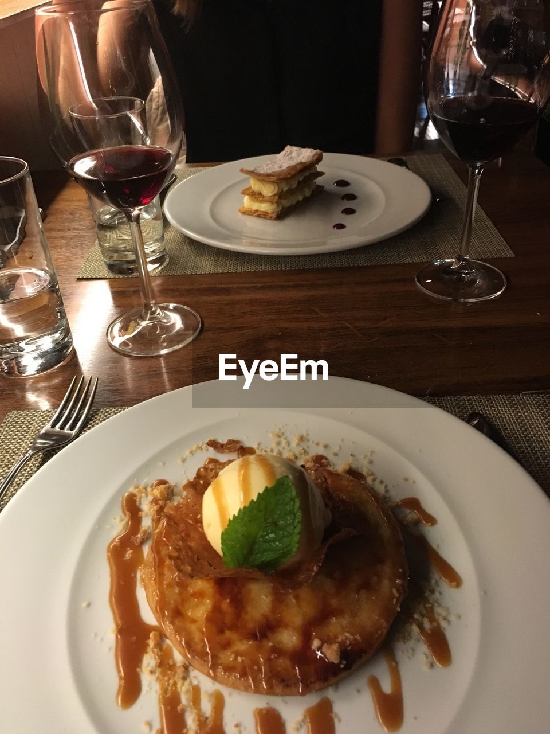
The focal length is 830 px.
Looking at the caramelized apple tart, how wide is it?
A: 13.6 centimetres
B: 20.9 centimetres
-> A: 13.6 centimetres
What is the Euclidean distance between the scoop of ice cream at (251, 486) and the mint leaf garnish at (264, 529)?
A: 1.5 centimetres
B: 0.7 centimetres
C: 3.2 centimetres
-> C: 3.2 centimetres
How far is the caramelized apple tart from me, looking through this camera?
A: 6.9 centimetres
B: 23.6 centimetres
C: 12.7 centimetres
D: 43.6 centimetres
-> D: 43.6 centimetres
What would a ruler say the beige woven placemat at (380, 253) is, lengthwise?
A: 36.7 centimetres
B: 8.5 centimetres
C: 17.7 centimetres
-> A: 36.7 centimetres
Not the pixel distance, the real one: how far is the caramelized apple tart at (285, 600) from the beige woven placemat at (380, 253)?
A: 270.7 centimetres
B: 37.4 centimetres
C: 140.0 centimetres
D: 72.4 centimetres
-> B: 37.4 centimetres
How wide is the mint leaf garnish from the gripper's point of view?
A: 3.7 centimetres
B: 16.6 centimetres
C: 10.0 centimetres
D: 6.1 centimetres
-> A: 3.7 centimetres
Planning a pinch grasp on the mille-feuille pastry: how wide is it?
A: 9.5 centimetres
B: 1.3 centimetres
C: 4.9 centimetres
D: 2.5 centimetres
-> C: 4.9 centimetres
